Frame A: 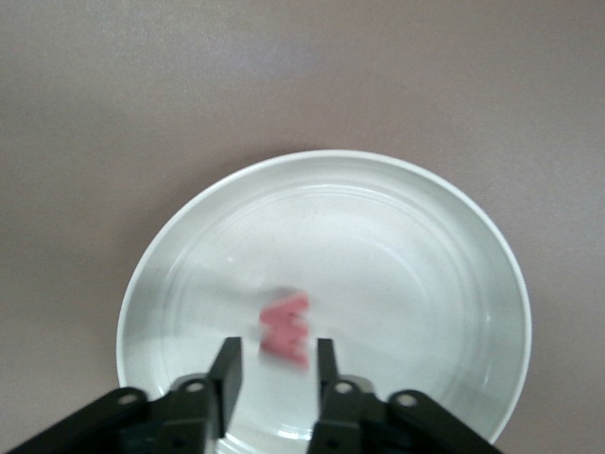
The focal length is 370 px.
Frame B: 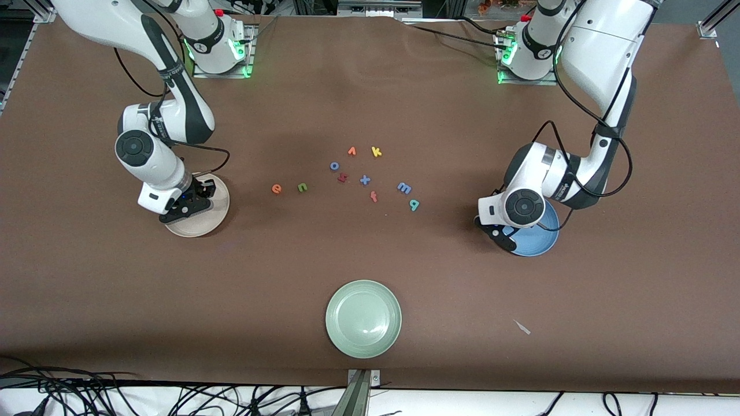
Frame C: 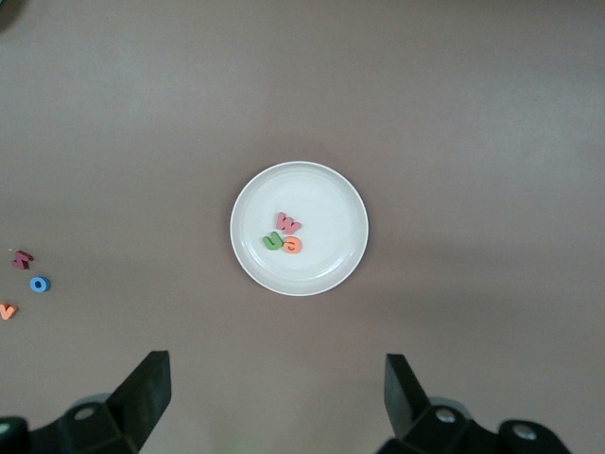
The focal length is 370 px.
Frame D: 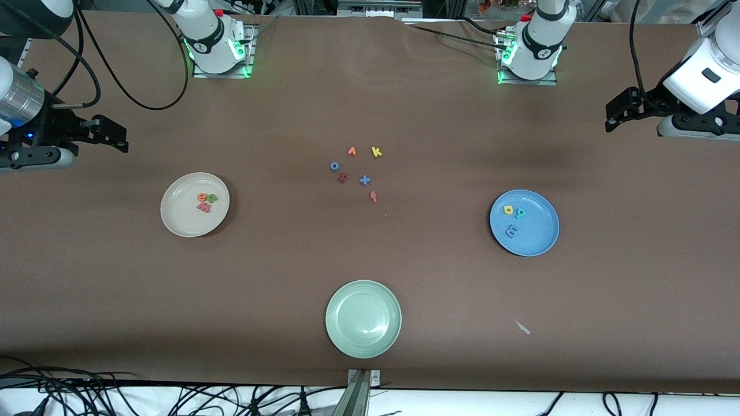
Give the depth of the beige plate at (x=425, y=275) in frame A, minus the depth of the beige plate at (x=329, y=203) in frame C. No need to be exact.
-35 cm.
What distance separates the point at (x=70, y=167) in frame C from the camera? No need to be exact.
Roughly 53 cm.
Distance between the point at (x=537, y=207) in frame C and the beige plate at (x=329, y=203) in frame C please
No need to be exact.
Roughly 31 cm.
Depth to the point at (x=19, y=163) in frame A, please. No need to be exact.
Roughly 17 cm.
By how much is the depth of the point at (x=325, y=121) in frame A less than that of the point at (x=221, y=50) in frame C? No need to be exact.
32 cm.
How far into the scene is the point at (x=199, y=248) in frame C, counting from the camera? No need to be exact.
Roughly 56 cm.
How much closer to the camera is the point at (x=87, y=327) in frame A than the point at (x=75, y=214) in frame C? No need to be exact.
36 cm.
